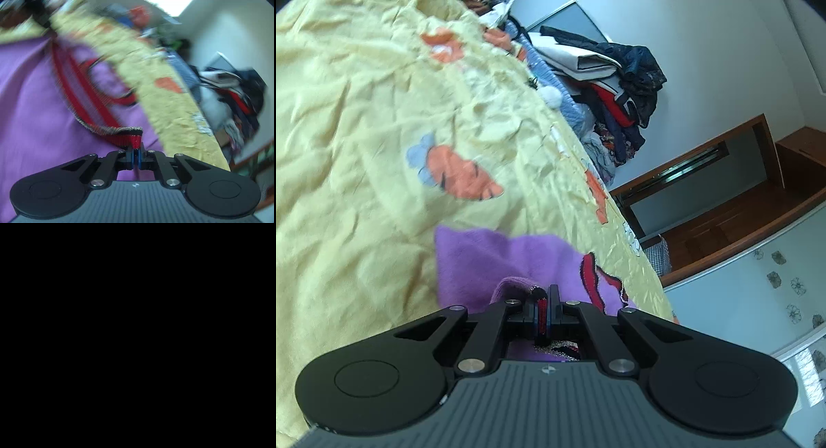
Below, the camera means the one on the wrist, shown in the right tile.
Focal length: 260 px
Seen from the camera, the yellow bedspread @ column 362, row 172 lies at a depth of 12 cm.
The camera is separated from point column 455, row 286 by 14 cm.
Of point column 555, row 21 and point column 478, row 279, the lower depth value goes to point column 478, row 279.
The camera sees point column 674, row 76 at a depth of 173 cm.
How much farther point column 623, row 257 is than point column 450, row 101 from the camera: 30 cm.
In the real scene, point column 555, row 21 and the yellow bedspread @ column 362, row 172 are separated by 243 cm, point to point.
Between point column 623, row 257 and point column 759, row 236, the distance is 135 cm.
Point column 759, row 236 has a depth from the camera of 119 cm.
